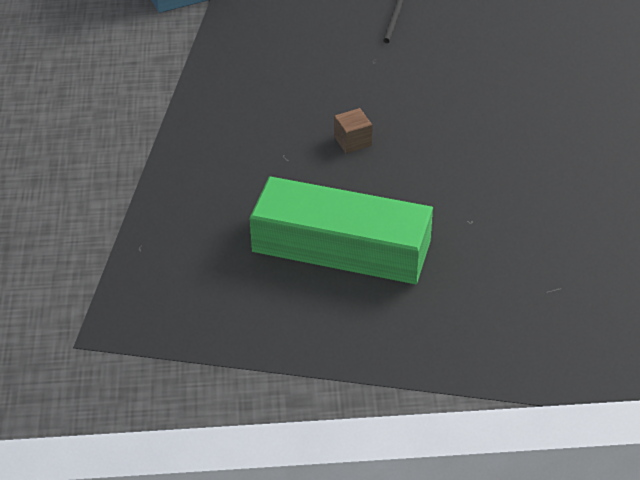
[request] So how far away from us is the block seen at (341, 229) in this picture?
[reply] Looks like 31.7 inches.
[request] camera to the surface at (180, 2) distance pls
[reply] Around 40.7 inches.
[request] What depth does the camera see the cube seen at (353, 130) at?
[reply] It's 35.3 inches away.
